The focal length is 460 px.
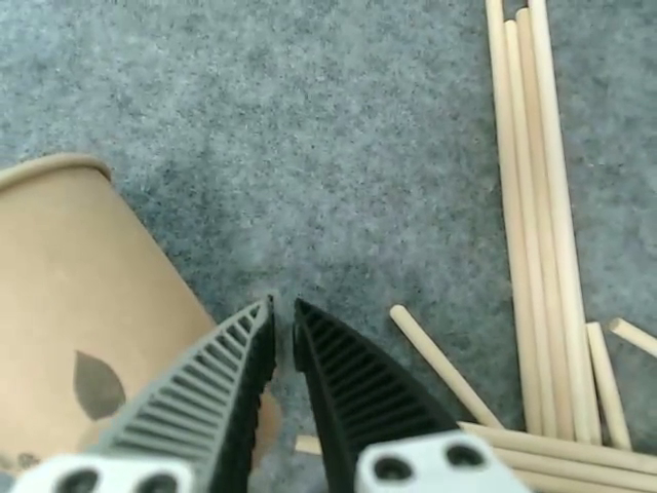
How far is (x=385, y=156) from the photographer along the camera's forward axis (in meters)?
0.169

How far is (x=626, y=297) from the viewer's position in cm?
17.0

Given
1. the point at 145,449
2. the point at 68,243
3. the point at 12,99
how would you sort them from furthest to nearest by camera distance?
the point at 12,99 > the point at 68,243 > the point at 145,449

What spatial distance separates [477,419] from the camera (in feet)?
0.527

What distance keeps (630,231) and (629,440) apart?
0.075m

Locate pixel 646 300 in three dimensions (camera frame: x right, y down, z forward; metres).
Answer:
(0.118, 0.020, 0.171)

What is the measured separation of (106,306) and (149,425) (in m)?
0.034

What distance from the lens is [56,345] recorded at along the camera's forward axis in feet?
0.315

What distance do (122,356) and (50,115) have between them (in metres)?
0.107

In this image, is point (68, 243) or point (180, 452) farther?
point (68, 243)

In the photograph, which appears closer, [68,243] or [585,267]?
[68,243]

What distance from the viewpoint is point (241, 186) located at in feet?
0.540

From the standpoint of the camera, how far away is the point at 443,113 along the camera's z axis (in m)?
0.172

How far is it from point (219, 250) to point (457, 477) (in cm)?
11.4

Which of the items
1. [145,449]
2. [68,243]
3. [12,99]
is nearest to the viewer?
[145,449]

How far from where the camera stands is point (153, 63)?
16.7 cm

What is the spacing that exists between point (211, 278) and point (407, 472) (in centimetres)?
10.6

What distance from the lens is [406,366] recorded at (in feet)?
0.536

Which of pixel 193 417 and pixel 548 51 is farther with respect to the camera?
pixel 548 51

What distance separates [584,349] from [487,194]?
0.063 meters

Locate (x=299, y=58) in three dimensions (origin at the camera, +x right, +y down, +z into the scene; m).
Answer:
(-0.010, -0.069, 0.171)

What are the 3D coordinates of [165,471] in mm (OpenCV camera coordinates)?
(-24, 33, 69)

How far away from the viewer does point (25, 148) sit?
16.1 cm
